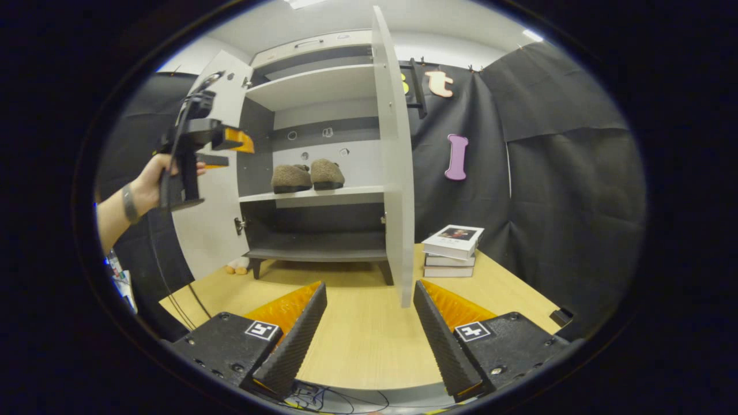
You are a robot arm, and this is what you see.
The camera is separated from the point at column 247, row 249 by 50.0 centimetres.
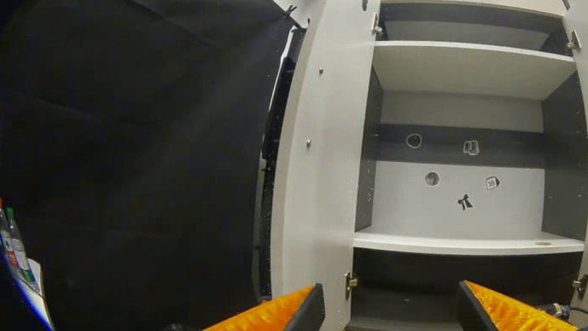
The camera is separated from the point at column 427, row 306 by 48.4 centimetres.
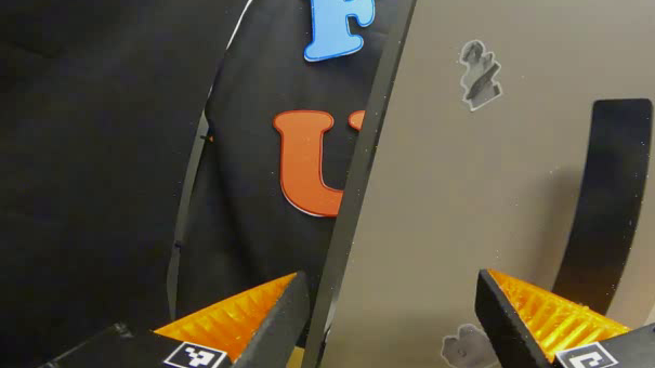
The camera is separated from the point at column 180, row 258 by 91.6 centimetres.
